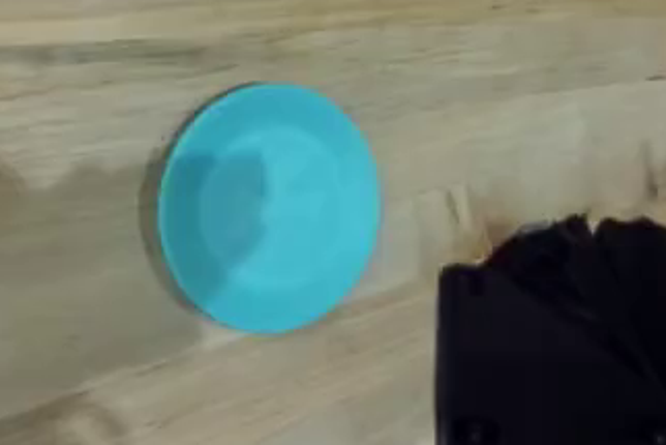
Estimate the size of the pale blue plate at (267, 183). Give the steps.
Physical size ≈ 11.3 cm
Edge pixels: (268, 85), (268, 332)
Apparent size = 332 − 85 = 247 px
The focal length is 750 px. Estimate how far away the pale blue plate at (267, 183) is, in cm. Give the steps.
Depth = focal length × physical size / apparent size = 750 × 11.3 / 247 = 34.3 cm
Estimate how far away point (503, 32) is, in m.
0.455
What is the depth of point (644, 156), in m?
0.558
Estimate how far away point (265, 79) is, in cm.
35.1
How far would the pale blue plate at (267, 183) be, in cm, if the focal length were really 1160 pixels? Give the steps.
Depth = focal length × physical size / apparent size = 1160 × 11.3 / 247 = 53.1 cm
